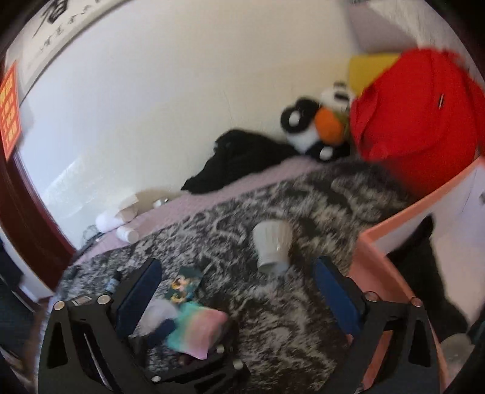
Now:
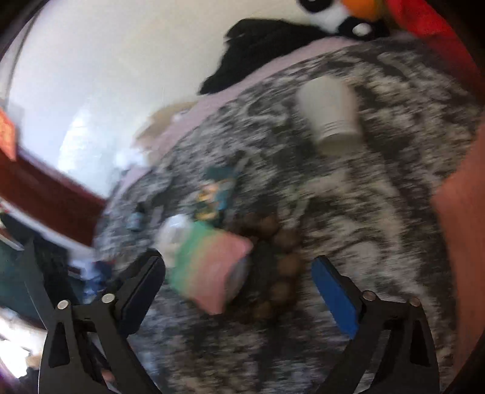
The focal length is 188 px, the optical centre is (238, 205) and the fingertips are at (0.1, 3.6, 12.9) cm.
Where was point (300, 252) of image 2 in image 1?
[239, 331]
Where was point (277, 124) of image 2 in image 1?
[236, 242]
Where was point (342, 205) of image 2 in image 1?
[269, 305]
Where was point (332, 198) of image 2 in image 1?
[264, 300]
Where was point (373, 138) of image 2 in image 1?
[304, 259]
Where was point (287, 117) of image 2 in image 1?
[245, 238]
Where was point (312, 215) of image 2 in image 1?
[249, 309]
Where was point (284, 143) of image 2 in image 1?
[238, 259]
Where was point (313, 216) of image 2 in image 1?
[250, 310]
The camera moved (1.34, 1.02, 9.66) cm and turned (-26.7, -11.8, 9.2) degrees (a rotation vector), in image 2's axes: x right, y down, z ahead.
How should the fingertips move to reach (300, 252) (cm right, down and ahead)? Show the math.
Match in image 1: (239, 331)
Lens distortion: too large to triangulate
Depth by eye ≈ 14.0 cm
Right of the camera ≈ 4.9 cm
Down from the camera ≈ 3.7 cm
From the fingertips = (right, down, depth) - fingertips = (4.9, 3.7, 14.0) - (0.1, 3.6, 12.9) = (4.8, 0.1, 1.1) cm
If I closed now, would that point be between the fingertips? maybe
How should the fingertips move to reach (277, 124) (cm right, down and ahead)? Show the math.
Match in image 1: (236, 242)
Lens distortion: too large to triangulate
Depth by eye ≈ 22.0 cm
Right of the camera ≈ 4.9 cm
Down from the camera ≈ -10.4 cm
From the fingertips = (right, down, depth) - fingertips = (4.9, -10.4, 22.0) - (0.1, 3.6, 12.9) = (4.8, -14.0, 9.1) cm
If I closed now, would that point be between the fingertips? no
